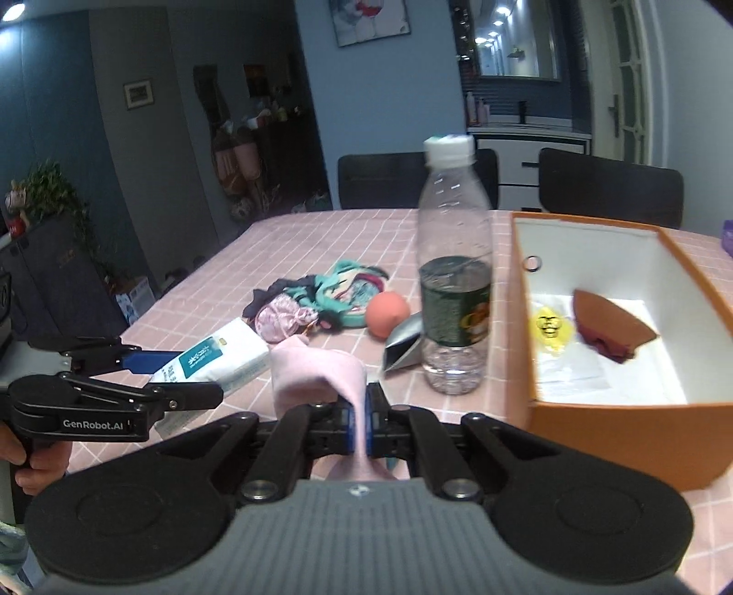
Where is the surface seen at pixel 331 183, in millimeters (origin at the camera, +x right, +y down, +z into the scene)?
(-191, -837, 2173)

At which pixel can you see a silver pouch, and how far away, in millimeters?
(403,346), 335 millimeters

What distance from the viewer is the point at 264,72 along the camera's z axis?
9.692 feet

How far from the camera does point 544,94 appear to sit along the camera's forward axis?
1.790 m

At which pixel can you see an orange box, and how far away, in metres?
(596, 440), 0.154 metres

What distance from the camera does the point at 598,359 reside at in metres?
0.299

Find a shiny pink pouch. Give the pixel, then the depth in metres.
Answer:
[282,316], 0.408 metres

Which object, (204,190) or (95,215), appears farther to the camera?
(204,190)

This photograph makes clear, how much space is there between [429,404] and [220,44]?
11.600ft

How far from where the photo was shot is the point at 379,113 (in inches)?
70.60

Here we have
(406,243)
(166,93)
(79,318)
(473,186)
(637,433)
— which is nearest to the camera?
(637,433)

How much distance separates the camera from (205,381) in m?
0.206

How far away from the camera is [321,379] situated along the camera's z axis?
0.479 ft

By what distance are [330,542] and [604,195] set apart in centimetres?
87.9

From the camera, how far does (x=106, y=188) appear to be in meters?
1.685

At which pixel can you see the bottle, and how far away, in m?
(454, 275), 0.241 m

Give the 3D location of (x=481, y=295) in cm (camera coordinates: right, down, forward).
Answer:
(9.2, -1.1, 25.0)

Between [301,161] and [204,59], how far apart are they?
1496 millimetres

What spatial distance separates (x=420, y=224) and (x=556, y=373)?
205mm

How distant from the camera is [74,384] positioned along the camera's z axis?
0.141 m

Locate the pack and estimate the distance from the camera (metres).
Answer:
[216, 355], 0.216 metres

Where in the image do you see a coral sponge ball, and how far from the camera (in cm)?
[387, 314], 37.0 cm
